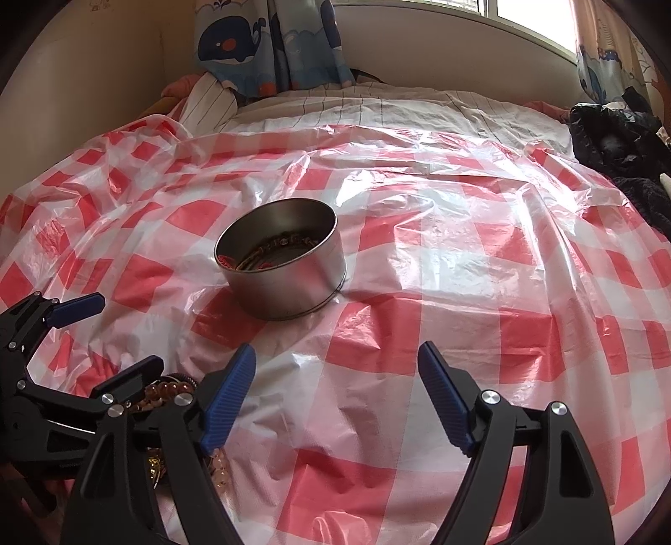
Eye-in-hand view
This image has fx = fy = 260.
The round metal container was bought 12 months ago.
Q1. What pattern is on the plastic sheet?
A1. It has a red and white checked pattern.

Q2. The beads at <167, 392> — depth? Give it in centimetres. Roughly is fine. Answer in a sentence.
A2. The depth is 12 cm.

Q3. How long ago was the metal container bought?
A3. The metal container was bought 12 months ago.

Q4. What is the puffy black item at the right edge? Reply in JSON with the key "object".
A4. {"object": "puffy black garment, likely a jacket"}

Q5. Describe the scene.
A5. A shiny checked plastic sheet is spread over a bed, with a round metal container sitting on it. Black gripper parts with blue pads reach in from the bottom, and beads lie near the left one. Curtains and a window are in the background.

